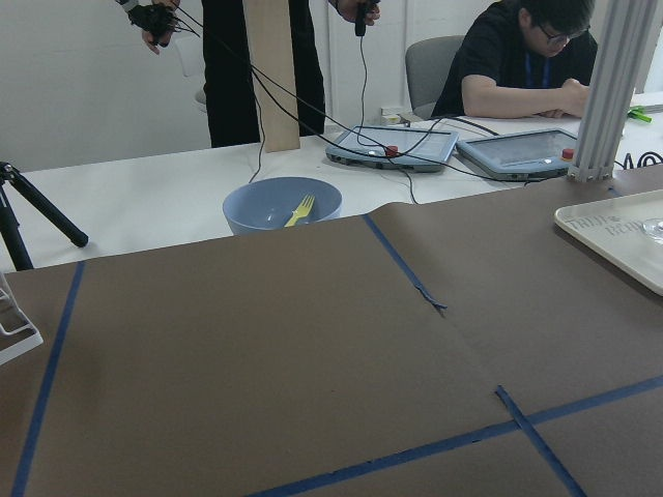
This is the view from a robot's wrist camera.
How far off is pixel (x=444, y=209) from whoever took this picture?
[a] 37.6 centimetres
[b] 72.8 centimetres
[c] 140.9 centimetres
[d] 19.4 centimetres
[b]
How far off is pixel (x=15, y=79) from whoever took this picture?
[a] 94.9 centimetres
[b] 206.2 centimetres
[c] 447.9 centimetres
[b]
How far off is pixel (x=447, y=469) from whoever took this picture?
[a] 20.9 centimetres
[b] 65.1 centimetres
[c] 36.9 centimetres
[c]
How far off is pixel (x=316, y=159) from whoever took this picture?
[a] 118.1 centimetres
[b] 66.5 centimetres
[a]
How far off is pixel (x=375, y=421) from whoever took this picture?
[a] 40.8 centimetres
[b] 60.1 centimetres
[a]
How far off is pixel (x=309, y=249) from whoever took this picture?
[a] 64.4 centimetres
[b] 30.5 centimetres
[a]
